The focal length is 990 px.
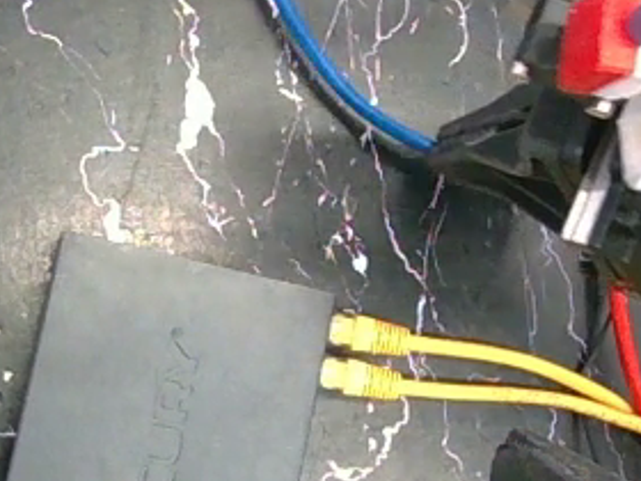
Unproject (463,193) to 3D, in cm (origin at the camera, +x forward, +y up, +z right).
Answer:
(40.3, 1.8, 5.5)

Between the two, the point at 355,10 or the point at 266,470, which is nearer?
the point at 266,470

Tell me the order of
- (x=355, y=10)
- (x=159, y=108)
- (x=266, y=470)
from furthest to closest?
(x=355, y=10) > (x=159, y=108) > (x=266, y=470)

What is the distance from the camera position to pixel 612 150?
26.4 cm

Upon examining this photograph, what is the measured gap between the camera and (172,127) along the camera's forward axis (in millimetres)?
372

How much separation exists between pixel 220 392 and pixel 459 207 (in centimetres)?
12.6

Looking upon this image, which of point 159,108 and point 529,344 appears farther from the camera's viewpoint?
point 529,344

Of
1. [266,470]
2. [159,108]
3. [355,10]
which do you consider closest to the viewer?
[266,470]

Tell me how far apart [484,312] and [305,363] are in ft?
0.28

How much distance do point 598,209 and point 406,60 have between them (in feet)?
0.52

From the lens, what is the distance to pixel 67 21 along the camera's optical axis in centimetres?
36.5

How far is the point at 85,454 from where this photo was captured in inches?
12.76

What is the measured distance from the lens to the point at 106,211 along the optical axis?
36.1cm

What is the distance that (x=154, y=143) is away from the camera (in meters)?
0.37

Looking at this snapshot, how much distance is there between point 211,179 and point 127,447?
0.348 ft

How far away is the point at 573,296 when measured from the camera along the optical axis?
412 mm

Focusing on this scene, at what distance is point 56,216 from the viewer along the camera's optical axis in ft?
1.17

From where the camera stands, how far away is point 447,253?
0.40m

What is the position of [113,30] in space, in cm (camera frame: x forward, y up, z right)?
(36.9, 7.7, -7.8)

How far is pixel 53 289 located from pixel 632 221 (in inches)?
7.15

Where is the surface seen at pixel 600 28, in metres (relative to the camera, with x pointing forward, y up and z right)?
(0.203, 0.041, 0.054)

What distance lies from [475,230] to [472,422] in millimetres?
76
